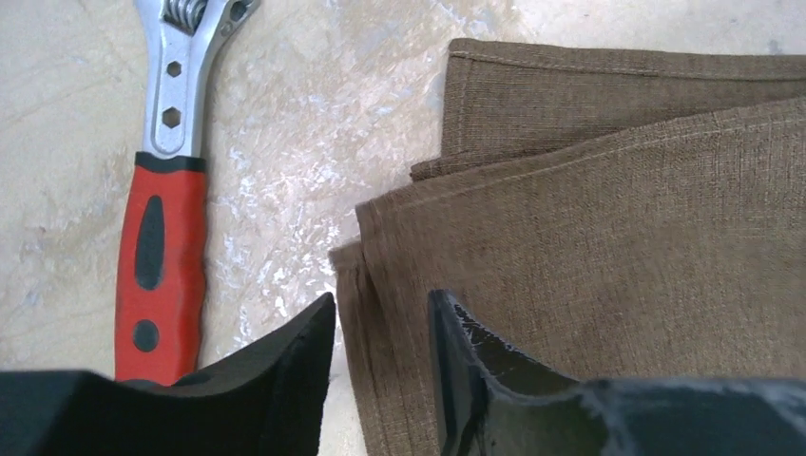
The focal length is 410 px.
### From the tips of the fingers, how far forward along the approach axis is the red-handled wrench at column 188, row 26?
99 mm

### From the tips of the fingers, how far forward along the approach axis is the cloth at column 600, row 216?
36 mm

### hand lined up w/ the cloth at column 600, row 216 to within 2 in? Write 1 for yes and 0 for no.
0

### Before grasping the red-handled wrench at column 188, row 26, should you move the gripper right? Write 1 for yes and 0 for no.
0

